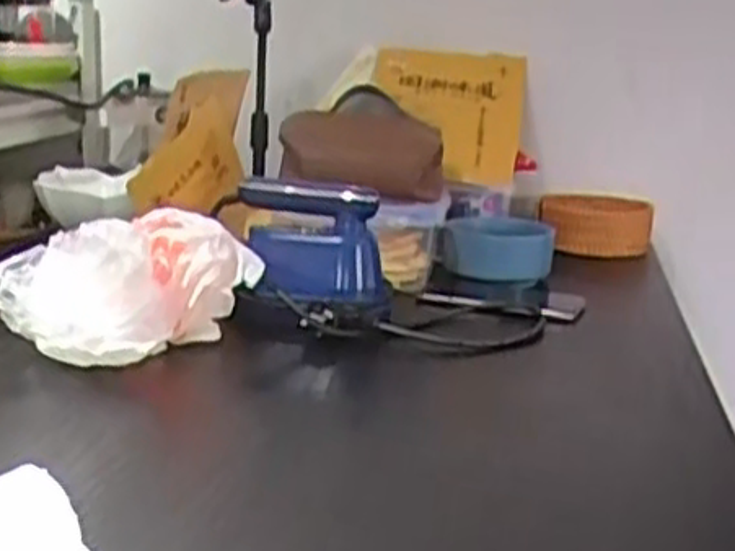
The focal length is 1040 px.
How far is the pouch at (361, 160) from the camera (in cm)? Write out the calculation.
Edge pixels: (280, 143), (442, 158)
True size ≈ 18.6 cm
Apparent size = √((442 - 280)² + (158 - 143)²) = 163 px
Distance from the camera = focal length · true size / apparent size = 1040 · 18.6 / 163 = 118.7 cm
